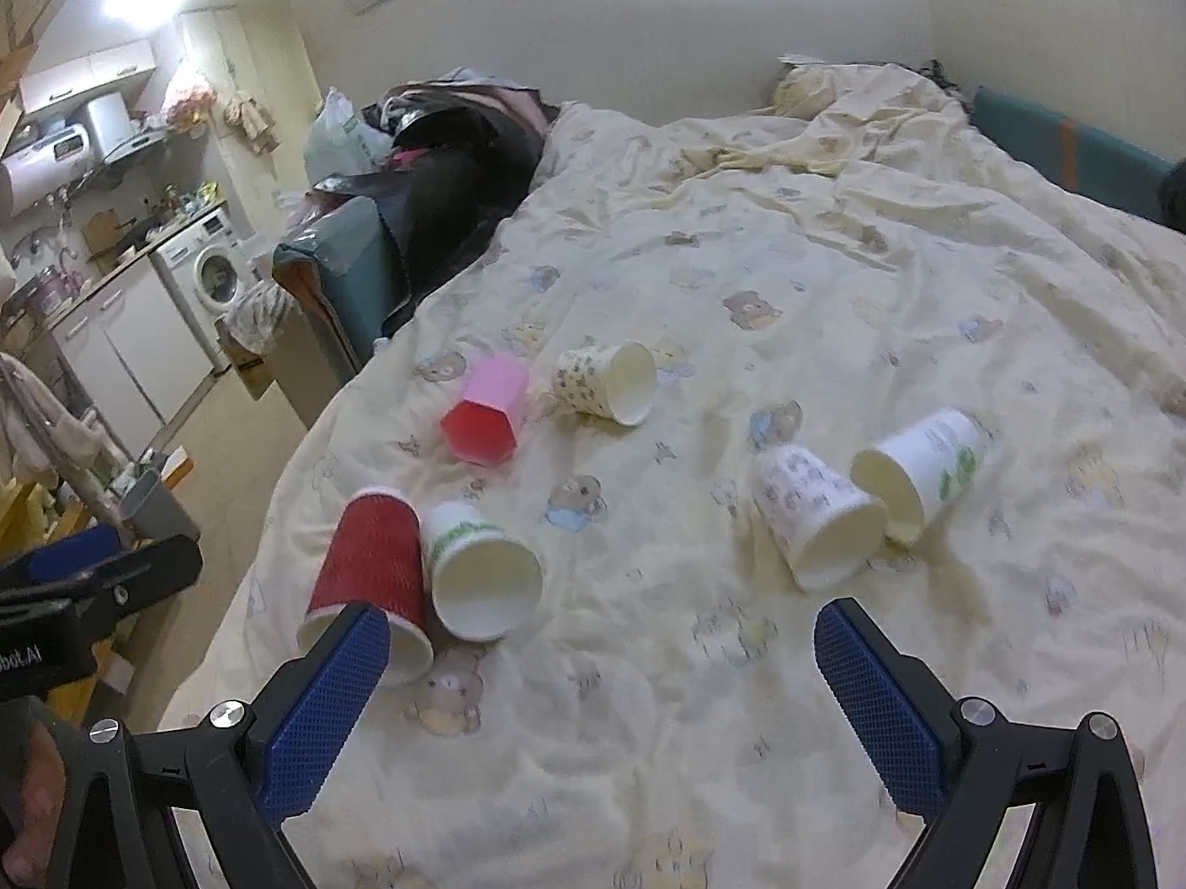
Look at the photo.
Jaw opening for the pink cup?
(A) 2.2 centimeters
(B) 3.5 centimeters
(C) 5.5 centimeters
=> (C)
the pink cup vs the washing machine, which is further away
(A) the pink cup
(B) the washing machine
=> (B)
